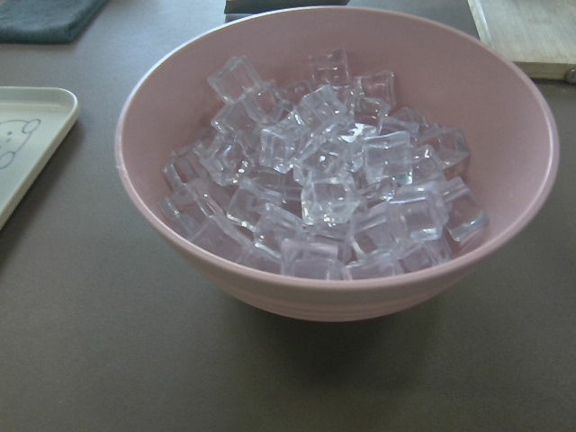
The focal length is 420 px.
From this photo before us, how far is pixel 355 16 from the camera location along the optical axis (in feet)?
0.824

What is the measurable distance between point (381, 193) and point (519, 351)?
4.41 inches

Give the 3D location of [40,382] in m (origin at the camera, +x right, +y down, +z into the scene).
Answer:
(-0.145, 0.096, 0.245)

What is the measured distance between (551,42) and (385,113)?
0.732 feet

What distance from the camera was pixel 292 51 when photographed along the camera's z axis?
0.262m

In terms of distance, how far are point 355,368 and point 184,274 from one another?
127 mm

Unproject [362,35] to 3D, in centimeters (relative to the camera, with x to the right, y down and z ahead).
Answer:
(4.5, -11.2, 25.6)

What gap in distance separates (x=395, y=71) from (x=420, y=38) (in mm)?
23

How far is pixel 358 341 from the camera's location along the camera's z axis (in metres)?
0.234

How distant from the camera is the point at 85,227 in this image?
316mm

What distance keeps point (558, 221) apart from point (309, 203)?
0.171 m

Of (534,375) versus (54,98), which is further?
(54,98)

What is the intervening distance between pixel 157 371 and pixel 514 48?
1.279ft

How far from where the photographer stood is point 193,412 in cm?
22.3

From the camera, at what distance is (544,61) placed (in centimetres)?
35.3

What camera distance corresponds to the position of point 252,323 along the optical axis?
0.250 m

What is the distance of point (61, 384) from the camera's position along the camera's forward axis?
0.795ft

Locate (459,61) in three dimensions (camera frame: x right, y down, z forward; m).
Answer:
(0.094, -0.087, 0.230)

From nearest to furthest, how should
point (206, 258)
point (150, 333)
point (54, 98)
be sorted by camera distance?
1. point (206, 258)
2. point (150, 333)
3. point (54, 98)

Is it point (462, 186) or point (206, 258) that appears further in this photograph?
point (462, 186)

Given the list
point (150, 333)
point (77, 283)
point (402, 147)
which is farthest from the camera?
point (77, 283)

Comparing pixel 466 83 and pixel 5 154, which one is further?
pixel 5 154

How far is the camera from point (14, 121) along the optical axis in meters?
0.386
